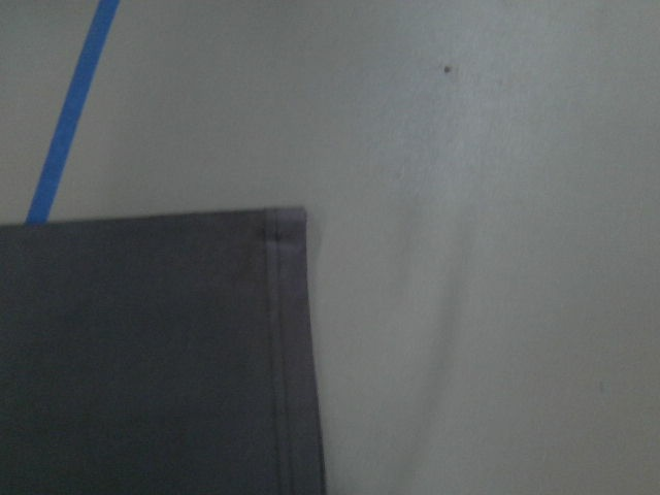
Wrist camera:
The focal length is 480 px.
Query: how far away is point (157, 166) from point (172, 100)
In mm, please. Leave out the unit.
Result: 36
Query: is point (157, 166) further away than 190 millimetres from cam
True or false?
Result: True
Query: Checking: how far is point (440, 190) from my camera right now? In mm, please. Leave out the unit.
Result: 258
